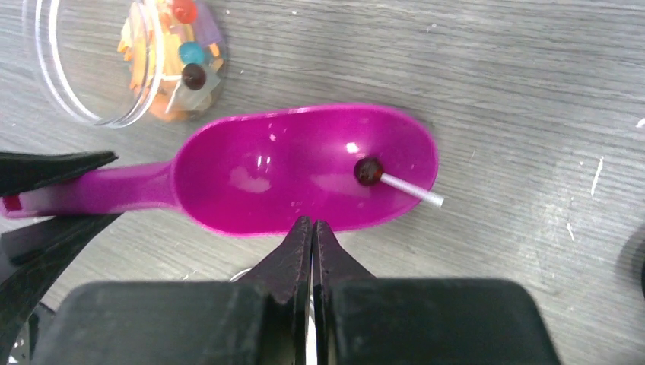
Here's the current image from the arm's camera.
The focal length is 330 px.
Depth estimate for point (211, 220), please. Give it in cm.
Close to 15.9cm.
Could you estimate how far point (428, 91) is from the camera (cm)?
Close to 15.9cm.
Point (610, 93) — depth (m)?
Roughly 0.132m.
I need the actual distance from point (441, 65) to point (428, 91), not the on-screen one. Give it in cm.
Roughly 1.3cm in a straight line.
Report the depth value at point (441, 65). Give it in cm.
Estimated at 15.4cm.
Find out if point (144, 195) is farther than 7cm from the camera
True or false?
true
